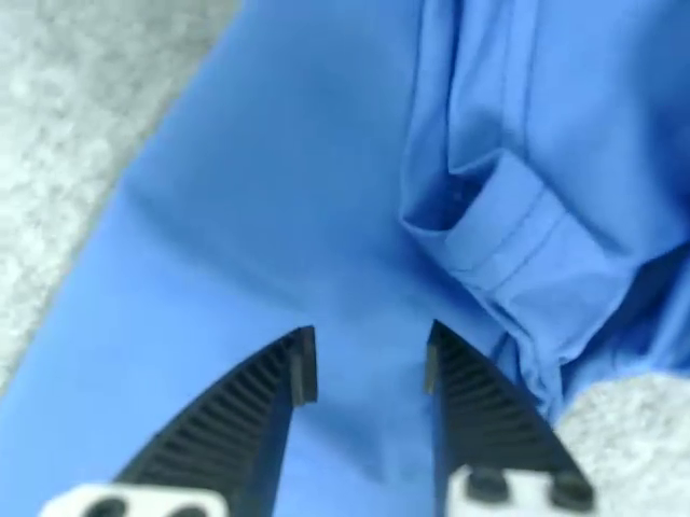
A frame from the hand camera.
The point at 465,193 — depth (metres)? 0.121
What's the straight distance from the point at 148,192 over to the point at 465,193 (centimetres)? 8.1
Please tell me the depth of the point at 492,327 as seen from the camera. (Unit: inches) 5.4
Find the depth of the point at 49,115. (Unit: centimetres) 12.1
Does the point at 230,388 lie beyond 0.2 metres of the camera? No.
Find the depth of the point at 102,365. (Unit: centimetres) 15.0
